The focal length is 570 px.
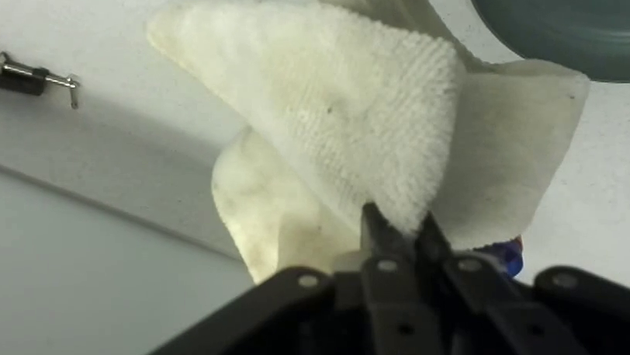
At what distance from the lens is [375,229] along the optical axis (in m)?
0.151

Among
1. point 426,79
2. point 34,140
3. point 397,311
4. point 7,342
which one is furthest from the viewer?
point 34,140

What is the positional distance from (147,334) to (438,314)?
494mm

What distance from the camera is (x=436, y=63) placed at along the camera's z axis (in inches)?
6.01

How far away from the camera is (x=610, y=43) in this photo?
0.450m

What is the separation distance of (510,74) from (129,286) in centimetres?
50.5

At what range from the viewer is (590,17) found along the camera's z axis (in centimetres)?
43.8

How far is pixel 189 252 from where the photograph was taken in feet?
2.079

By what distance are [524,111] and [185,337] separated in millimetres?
124

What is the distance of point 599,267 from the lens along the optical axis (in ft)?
2.309

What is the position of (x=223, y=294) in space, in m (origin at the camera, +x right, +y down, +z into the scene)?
(-0.102, 0.129, 0.624)

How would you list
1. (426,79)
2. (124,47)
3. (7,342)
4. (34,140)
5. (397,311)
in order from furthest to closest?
1. (34,140)
2. (124,47)
3. (7,342)
4. (426,79)
5. (397,311)

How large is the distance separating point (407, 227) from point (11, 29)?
22.32 inches

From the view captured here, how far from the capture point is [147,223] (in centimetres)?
63.1

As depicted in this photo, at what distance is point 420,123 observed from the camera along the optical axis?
153mm

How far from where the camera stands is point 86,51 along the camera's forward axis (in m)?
0.581

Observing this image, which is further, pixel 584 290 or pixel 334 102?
pixel 334 102

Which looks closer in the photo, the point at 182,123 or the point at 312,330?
the point at 312,330

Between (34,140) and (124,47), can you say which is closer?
(124,47)

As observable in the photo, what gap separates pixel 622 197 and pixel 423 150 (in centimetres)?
52.9

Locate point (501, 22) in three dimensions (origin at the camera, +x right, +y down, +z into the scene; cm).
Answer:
(13.9, -11.6, 43.1)

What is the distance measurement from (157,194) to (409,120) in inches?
21.17

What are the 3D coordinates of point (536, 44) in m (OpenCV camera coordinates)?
(0.171, -0.103, 0.448)
